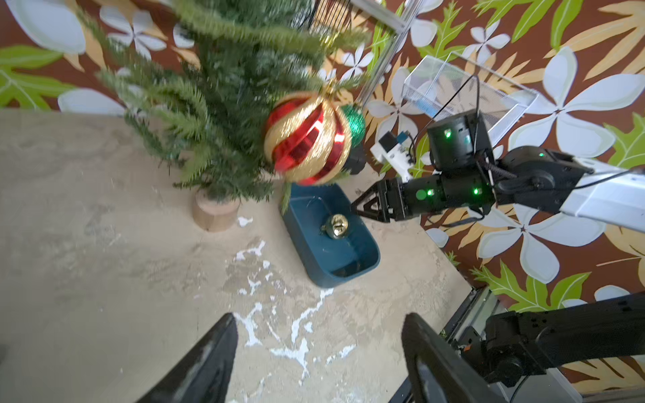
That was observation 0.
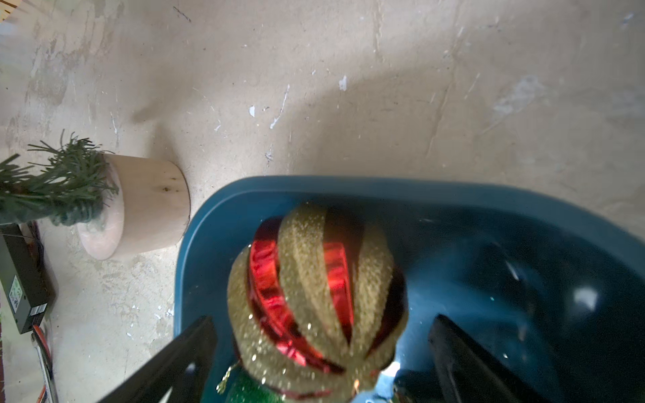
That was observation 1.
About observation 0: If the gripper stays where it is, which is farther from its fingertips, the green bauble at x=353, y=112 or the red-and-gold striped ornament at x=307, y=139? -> The green bauble
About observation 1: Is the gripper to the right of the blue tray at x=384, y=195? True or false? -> False
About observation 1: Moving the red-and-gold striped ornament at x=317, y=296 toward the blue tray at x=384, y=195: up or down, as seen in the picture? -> Up
